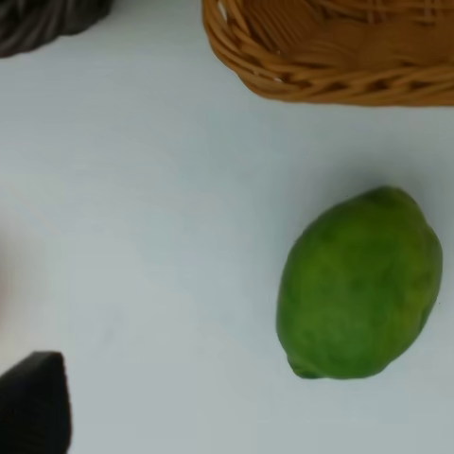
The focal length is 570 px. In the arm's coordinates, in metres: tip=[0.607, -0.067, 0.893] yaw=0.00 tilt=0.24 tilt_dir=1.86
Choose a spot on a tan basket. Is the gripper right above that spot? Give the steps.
Tan basket: at (365, 52)
Where the gripper would land: (287, 255)
Error right in the picture ≈ 0.031 m
Error up in the picture ≈ 0.084 m
Picture right, in the arm's axes = (cos(yaw), sin(yaw)) = (cos(0.00), sin(0.00)) = (1.000, 0.000)
Picture up, in the arm's axes = (-sin(yaw), cos(yaw)) = (0.000, 1.000)
Move = error right · picture right + error up · picture up = 0.031 · (1.000, 0.000) + 0.084 · (0.000, 1.000) = (0.031, 0.084) m
New position = tip + move = (0.607, -0.067) + (0.031, 0.084) = (0.638, 0.017) m
Length of the move = √(0.031² + 0.084²) = 0.090 m
Lined up (within 0.02 m)? 0.090 ≥ 0.02, so no
